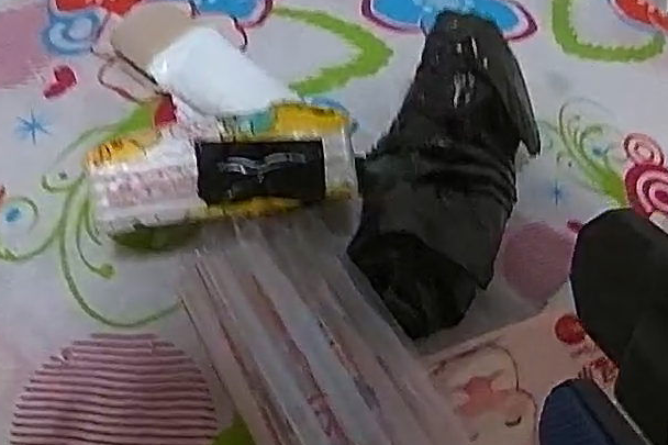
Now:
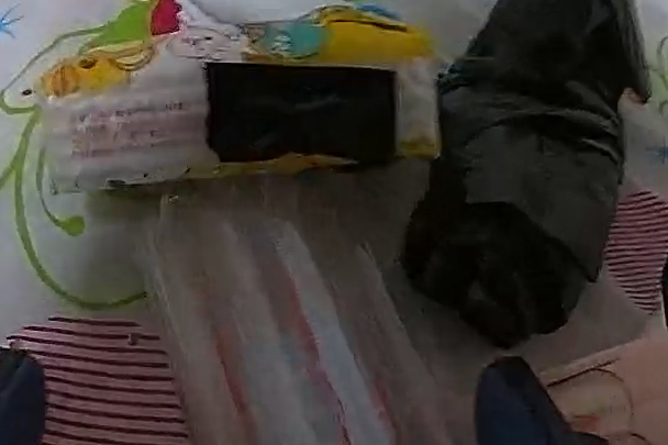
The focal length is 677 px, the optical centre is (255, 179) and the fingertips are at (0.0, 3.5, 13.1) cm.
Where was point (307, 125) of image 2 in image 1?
[262, 179]
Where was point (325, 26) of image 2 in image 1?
[275, 113]
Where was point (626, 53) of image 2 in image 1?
[513, 119]
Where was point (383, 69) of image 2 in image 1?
[314, 139]
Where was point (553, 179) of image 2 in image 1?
[447, 216]
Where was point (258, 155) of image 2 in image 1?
[231, 200]
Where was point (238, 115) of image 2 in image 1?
[216, 175]
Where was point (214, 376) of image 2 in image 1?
[225, 355]
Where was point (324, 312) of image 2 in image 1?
[295, 304]
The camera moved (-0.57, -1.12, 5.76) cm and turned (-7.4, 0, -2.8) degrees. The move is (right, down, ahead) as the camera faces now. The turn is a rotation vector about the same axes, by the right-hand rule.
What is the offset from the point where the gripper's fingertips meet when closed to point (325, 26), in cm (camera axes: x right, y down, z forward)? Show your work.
In image 1: (275, 113)
Lens distortion: small
Without the rotation = (275, 113) rotated by (7.4, 0, 2.8) degrees = (281, 24)
Parallax in x = 281 − 325 = -44 px
Pixels from centre = 281 − 255 = 26 px
Depth = (focal length × move right − pixels from centre × move ahead) / parallax = (677 × (-0.57) − 26 × 5.76) / (-44) = (-385.89 − 149.76) / (-44) = -535.65 / (-44) = 12.2 cm
Right of the camera = (x − centre x) × depth / focal length = (325 − 255) × 12.2 / 677 = 1.3 cm
Down from the camera = (y − centre y) × depth / focal length = (26 − 179) × 12.2 / 677 = -2.8 cm
From the fingertips = (right, down, depth) − fingertips = (1.3, -2.8, 12.2) − (0.0, 3.5, 13.1) = (1.3, -6.3, -0.9) cm
If I closed now, would that point be between the fingertips? no
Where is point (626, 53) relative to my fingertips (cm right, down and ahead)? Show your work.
In image 1: (513, 119)
Lens distortion: too large to triangulate
Estimated depth ≈ 14.2 cm
Right of the camera ≈ 8.8 cm
Down from the camera ≈ -3.0 cm
From the fingertips = (right, down, depth) − fingertips = (8.8, -3.0, 14.2) − (0.0, 3.5, 13.1) = (8.8, -6.5, 1.1) cm
If I closed now, would that point be between the fingertips? no
